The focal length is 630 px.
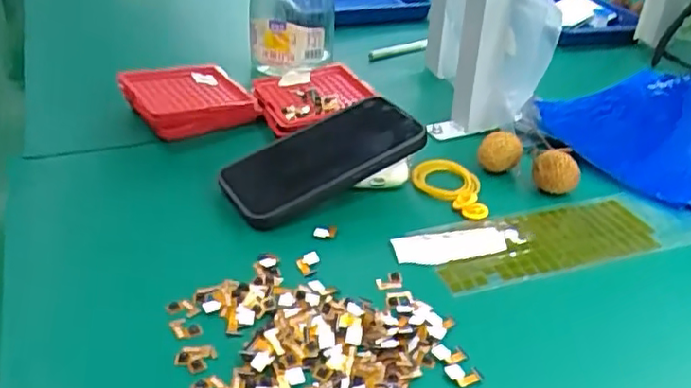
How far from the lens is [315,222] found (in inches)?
18.33

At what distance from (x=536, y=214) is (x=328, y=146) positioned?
17.1 cm

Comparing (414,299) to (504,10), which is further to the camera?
(504,10)

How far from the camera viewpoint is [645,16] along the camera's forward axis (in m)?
0.818

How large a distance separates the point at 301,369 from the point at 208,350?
54 mm

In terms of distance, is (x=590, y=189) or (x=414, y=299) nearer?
(x=414, y=299)

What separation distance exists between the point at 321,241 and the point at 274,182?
6.3 cm

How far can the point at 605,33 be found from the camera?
916mm

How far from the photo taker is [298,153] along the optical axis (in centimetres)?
50.1

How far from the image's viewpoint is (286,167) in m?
0.493

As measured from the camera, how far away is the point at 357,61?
790 millimetres

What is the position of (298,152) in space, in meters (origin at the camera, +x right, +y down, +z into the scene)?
(-0.037, -0.033, 0.501)

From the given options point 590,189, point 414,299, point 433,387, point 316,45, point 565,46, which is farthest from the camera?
point 565,46

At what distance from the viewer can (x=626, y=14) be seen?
929 mm

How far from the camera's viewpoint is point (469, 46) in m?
0.548

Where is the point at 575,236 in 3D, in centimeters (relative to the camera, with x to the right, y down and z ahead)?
(17.7, 3.2, 48.8)

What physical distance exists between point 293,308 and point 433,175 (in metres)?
0.210

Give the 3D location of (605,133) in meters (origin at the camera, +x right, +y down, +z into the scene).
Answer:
(0.264, -0.061, 0.645)

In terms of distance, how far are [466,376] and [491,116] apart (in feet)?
1.017

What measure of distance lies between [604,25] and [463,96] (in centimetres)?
45.4

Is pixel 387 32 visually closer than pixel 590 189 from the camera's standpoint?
No

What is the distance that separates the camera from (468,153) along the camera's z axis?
25.28 inches

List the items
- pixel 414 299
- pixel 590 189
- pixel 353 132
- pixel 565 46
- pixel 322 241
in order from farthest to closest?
pixel 565 46
pixel 590 189
pixel 353 132
pixel 322 241
pixel 414 299
